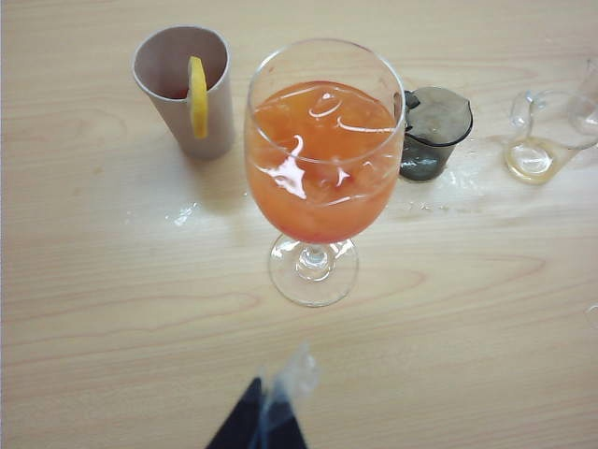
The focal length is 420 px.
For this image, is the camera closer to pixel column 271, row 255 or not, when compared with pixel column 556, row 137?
yes
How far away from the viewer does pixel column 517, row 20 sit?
roughly 470 mm
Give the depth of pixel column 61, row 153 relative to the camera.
roughly 390 mm
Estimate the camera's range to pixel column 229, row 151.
roughly 395 mm
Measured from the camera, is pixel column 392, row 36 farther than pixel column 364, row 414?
yes
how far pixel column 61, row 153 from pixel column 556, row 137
roughly 463 mm
